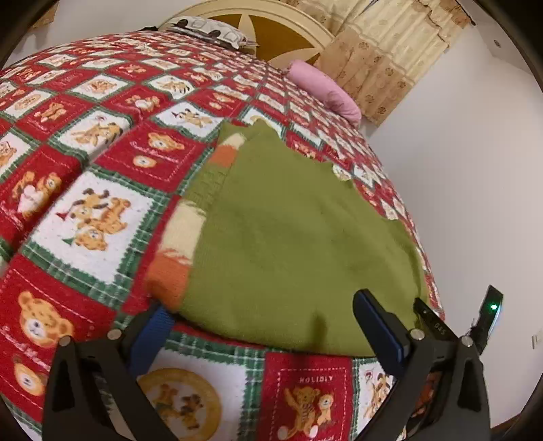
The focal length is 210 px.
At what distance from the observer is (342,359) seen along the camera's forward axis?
0.141 m

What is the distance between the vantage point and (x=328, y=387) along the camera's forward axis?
119 mm

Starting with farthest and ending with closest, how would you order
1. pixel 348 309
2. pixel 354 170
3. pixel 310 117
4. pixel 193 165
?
1. pixel 310 117
2. pixel 354 170
3. pixel 193 165
4. pixel 348 309

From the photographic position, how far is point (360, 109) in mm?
1399

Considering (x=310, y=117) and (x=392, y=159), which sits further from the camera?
(x=392, y=159)

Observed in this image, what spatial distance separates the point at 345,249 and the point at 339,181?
0.650ft

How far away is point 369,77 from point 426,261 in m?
1.543

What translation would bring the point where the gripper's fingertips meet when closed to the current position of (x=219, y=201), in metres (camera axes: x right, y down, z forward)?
(-0.031, -0.056, 0.008)

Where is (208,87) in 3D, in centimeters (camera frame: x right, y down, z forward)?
(-11.0, -28.6, 32.8)

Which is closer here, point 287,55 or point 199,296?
point 199,296

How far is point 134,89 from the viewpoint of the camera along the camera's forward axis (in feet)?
0.692

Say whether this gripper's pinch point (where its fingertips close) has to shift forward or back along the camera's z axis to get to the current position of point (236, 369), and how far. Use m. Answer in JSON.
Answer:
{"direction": "back", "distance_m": 0.031}

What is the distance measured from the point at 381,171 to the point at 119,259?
2.934 ft

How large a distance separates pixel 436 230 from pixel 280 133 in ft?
5.305

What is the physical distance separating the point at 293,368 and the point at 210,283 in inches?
3.11

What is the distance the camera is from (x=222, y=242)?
0.125 metres

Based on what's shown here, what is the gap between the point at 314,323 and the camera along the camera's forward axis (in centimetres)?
13.3

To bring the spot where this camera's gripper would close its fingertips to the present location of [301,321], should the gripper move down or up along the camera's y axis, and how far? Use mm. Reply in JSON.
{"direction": "down", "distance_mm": 24}

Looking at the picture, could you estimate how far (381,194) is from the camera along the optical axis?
1.668ft

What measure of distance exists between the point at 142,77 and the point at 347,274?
412 mm

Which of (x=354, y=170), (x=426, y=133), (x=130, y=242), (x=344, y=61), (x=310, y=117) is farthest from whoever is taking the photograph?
(x=426, y=133)

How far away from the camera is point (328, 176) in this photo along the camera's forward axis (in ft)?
1.068

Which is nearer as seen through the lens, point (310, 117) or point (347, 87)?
point (310, 117)

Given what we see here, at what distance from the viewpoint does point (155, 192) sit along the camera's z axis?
14.4 cm

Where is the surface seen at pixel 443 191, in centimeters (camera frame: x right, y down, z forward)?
(149.2, -34.6, 125.6)

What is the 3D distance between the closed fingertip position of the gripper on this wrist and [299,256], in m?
0.041

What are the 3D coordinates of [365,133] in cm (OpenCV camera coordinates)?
(94.0, -92.8, 164.5)
